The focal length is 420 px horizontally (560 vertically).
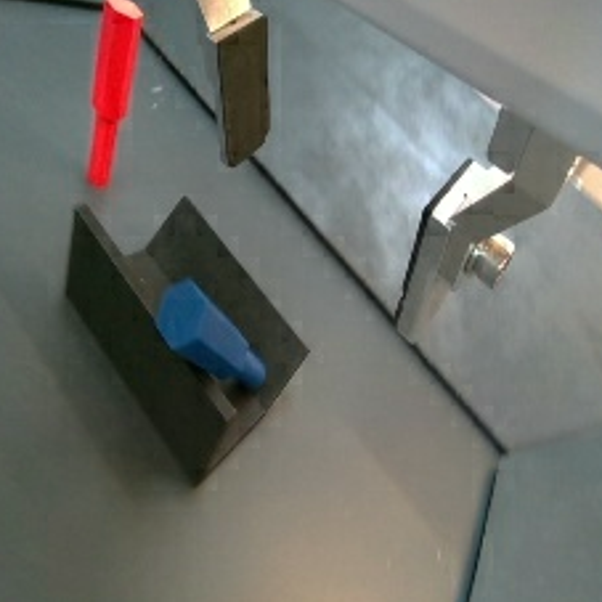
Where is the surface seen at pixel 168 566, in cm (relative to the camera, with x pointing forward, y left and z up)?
(19.0, 6.1, -9.2)

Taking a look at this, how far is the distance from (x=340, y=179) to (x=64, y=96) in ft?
0.83

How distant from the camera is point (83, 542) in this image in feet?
0.59

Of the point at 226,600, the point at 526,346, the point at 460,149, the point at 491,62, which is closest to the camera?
the point at 491,62

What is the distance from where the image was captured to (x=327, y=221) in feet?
1.36

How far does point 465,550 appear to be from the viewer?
0.931ft

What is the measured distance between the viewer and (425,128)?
0.43 metres

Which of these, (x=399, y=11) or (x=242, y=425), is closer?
(x=399, y=11)

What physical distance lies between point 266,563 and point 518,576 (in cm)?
16.3

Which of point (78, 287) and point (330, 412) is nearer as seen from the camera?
point (78, 287)

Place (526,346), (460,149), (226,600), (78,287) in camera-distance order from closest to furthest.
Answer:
(226,600) < (78,287) < (526,346) < (460,149)

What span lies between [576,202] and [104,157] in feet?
1.38

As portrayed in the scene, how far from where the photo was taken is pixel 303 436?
0.27 metres

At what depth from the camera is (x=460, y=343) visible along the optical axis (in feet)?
1.25

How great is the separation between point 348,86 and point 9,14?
0.33m

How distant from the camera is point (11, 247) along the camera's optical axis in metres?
0.24

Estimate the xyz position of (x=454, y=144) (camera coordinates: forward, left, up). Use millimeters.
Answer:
(420, -155, 118)

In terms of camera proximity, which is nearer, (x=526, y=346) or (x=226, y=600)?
(x=226, y=600)

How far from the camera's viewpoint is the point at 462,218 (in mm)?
98

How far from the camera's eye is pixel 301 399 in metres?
0.29

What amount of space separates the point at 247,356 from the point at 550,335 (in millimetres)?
294

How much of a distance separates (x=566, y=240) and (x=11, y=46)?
0.52 metres

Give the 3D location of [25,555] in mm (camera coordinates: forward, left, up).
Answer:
(166, 113, -78)
